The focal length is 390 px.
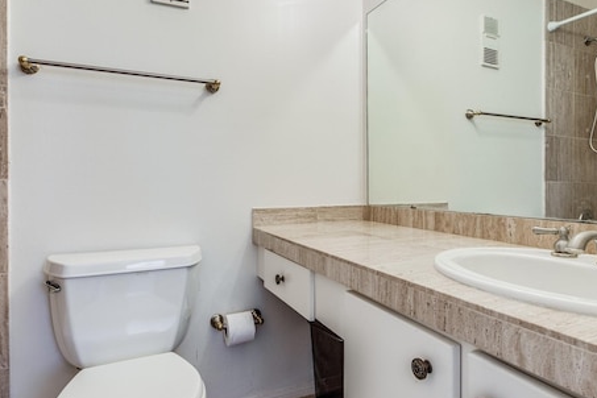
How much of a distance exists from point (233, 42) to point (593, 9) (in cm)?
126

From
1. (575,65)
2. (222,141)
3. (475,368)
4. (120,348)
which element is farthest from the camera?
(222,141)

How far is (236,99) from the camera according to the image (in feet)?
5.40

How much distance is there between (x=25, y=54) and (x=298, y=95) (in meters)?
1.04

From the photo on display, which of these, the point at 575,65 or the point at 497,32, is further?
the point at 497,32

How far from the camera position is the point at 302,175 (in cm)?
179

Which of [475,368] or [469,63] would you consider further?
[469,63]

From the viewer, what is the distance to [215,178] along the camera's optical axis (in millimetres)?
1617

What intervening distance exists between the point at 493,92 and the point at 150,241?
1415 millimetres

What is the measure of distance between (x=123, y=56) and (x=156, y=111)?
0.77 ft

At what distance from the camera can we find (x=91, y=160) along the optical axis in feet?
4.70

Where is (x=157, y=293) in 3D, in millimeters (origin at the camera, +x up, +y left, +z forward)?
(-323, 485, 1359)

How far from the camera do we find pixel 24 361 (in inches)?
54.5

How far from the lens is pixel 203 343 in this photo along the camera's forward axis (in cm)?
164

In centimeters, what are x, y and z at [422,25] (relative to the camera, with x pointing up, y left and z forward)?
(77, -55, 167)

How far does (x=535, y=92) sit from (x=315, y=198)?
0.98 metres

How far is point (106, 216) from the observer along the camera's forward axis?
4.78ft

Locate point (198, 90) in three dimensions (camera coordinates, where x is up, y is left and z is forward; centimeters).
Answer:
(45, 41, 158)

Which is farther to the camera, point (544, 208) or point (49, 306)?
point (49, 306)

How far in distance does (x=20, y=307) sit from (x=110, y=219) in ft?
1.32

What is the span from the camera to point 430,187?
166cm

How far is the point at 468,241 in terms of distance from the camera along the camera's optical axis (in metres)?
1.29

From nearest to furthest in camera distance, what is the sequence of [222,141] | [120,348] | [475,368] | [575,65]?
1. [475,368]
2. [575,65]
3. [120,348]
4. [222,141]
